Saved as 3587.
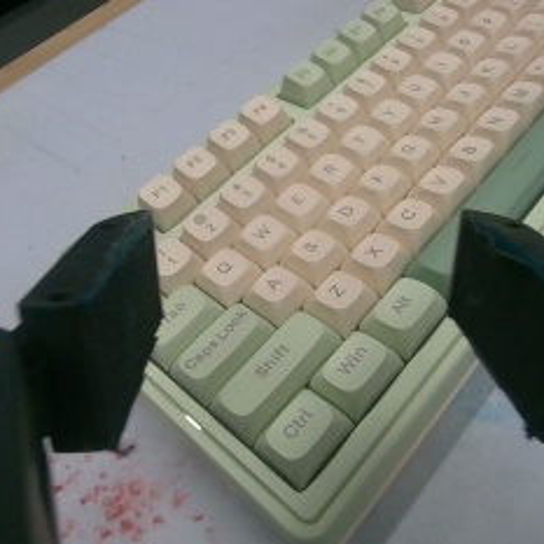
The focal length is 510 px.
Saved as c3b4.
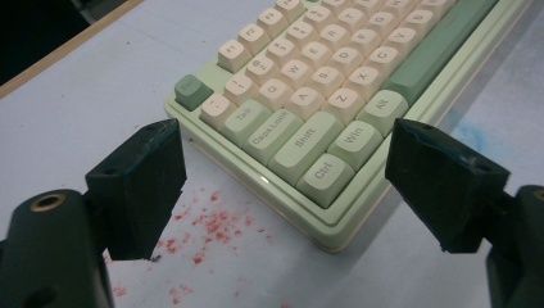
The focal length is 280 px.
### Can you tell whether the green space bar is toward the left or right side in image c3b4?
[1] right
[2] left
1

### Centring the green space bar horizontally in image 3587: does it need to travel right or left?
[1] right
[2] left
2

